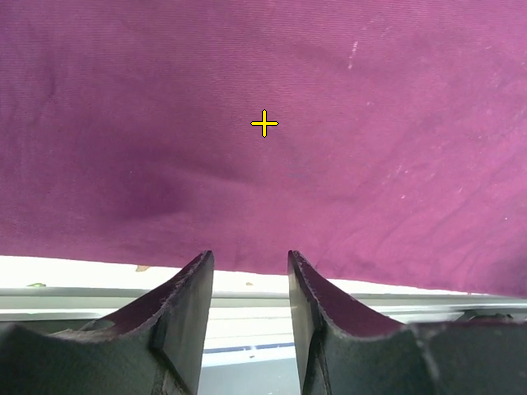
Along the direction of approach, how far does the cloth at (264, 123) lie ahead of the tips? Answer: Looks like 5.1 cm.
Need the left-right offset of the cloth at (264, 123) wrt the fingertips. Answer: Best guess: 0.6 cm to the right.
